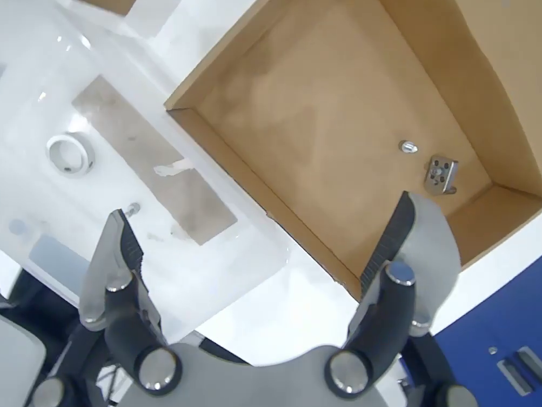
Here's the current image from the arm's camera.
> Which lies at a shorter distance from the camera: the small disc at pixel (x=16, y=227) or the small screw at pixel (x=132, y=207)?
The small disc.
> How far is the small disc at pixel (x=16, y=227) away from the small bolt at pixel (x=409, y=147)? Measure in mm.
414mm.
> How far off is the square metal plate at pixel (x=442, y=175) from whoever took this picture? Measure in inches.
11.0in.
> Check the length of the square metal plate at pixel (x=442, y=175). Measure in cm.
4.2cm.
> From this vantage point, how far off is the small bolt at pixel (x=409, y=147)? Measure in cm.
28.1cm.
